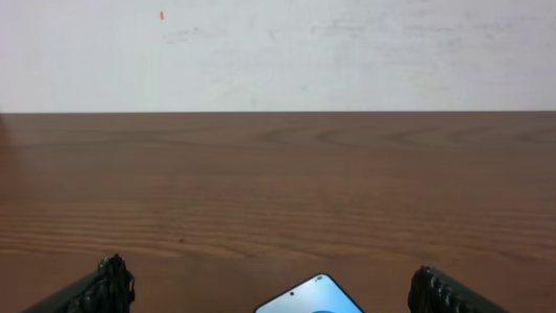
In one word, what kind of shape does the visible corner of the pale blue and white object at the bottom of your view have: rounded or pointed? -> Rounded
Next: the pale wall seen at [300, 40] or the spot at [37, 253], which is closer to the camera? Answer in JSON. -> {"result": "spot at [37, 253]"}
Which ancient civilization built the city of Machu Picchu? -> Machu Picchu was built by the Inca civilization.
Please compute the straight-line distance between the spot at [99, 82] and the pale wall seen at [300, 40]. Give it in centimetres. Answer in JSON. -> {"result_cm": 36.2}
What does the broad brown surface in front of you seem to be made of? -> It seems to be made of wood, or something with a wood-grain finish.
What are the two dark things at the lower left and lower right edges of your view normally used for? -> Gripping and holding objects
